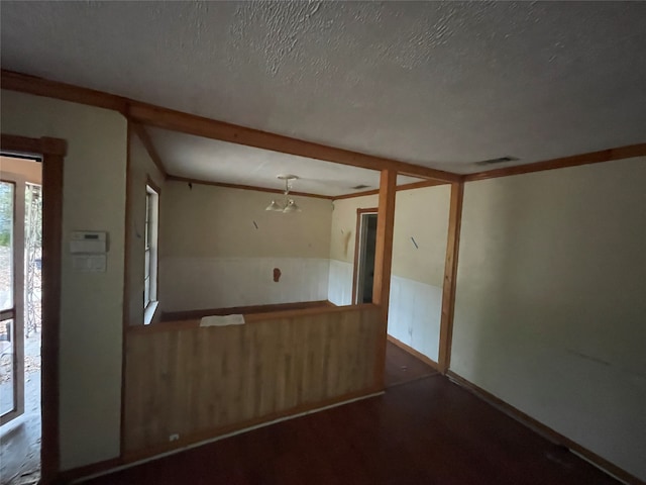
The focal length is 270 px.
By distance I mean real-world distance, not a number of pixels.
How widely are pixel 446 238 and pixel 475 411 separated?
1.66 metres

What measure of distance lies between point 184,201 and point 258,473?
3.51 m

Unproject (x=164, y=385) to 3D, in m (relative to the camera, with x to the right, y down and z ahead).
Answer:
(-1.02, 0.91, 1.74)

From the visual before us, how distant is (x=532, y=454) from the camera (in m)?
1.93

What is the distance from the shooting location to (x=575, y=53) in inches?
37.0

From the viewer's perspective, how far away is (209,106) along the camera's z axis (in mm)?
1542

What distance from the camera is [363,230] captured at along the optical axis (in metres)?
4.57

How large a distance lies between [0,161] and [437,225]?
376cm

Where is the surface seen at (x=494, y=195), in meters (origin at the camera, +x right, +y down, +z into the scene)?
(1.63, -0.45, 2.59)

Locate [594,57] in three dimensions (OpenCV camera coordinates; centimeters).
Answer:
(95, -65, 95)

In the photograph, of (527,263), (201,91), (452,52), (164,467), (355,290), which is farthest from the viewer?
(355,290)

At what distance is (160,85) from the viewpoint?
1326 mm

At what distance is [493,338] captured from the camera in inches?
100

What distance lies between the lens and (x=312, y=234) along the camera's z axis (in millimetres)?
5137

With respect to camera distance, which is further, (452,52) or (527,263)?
(527,263)

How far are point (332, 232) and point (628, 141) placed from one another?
4.01 meters

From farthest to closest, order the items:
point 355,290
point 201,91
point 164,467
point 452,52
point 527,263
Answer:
point 355,290 > point 527,263 > point 164,467 > point 201,91 > point 452,52

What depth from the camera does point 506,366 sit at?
2432 mm

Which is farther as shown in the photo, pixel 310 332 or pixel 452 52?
pixel 310 332

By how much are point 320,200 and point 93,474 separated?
437 centimetres

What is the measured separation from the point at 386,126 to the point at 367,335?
174 cm

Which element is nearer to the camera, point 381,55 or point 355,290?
point 381,55

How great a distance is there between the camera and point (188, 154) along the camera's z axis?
8.43 ft
